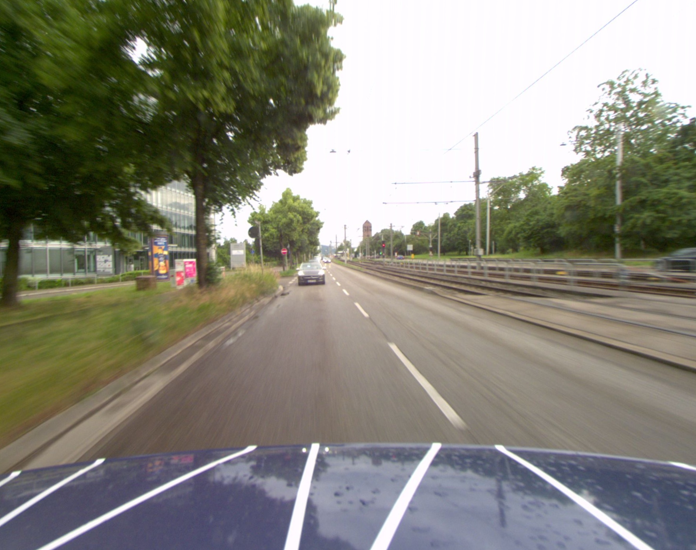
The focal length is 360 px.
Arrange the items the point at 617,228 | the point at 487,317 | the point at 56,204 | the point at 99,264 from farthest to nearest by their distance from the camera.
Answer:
the point at 99,264, the point at 617,228, the point at 56,204, the point at 487,317

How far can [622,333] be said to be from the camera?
287 inches

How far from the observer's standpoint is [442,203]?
2995 cm

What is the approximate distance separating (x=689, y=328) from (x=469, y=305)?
4.98m

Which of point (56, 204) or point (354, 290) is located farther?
point (354, 290)

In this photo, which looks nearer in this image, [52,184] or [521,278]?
[52,184]

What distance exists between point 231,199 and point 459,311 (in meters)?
8.04

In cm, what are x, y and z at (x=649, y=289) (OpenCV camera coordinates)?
(1086, 52, 1422)

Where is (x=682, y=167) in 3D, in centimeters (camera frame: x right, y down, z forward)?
(2638, -862, 3105)

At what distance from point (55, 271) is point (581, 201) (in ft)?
185

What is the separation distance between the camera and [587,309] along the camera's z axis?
10200 mm

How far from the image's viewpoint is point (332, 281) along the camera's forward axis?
84.5 feet

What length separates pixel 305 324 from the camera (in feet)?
29.8

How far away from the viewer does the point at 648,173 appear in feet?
98.8

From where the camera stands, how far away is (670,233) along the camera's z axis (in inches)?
1121

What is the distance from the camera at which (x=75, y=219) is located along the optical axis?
11.2 metres

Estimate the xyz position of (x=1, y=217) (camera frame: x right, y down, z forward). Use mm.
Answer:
(-11054, -1803, 10334)

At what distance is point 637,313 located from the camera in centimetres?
925

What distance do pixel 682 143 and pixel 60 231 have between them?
4748 centimetres

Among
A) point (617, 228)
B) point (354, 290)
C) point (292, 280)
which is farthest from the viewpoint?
point (617, 228)

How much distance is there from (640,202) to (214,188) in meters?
32.8

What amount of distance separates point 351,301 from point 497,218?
62469 mm

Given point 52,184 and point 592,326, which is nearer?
point 592,326
